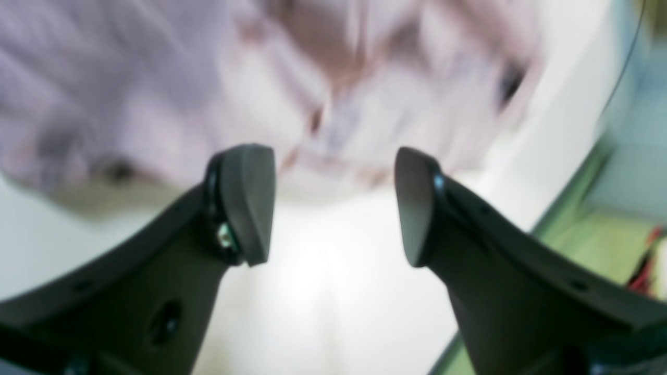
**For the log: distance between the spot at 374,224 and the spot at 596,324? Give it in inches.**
8.1

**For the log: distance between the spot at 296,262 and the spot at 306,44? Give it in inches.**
6.3

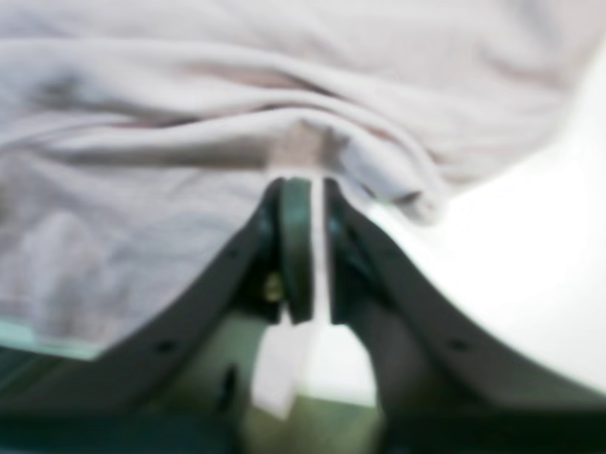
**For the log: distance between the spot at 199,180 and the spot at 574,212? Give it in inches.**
6.5

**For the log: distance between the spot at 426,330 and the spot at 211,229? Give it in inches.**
4.3

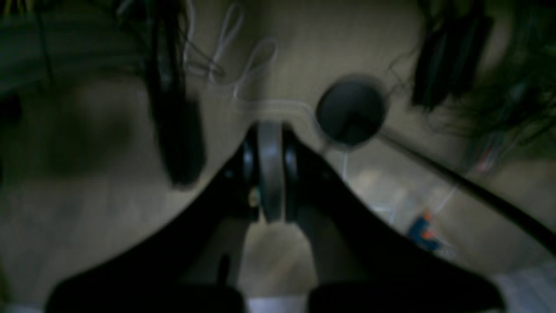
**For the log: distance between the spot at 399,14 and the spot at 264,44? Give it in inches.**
8.8

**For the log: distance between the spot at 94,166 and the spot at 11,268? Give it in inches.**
10.7

